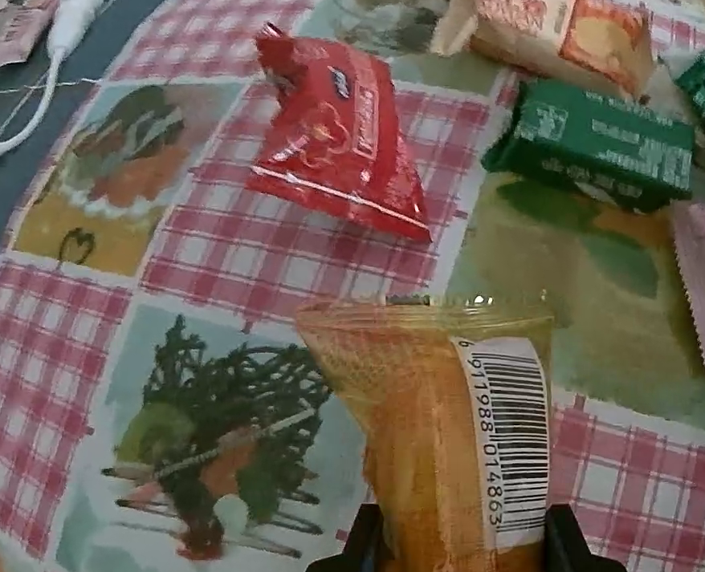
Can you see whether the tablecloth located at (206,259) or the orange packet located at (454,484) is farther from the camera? The tablecloth is further.
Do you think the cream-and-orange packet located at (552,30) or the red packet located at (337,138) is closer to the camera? The nearer one is the red packet.
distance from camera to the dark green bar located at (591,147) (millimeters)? The dark green bar located at (591,147) sits about 161mm away.
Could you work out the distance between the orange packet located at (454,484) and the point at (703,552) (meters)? Best guess: 0.111m.
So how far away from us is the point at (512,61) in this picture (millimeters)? 208mm from the camera.
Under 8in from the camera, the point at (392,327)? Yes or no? Yes
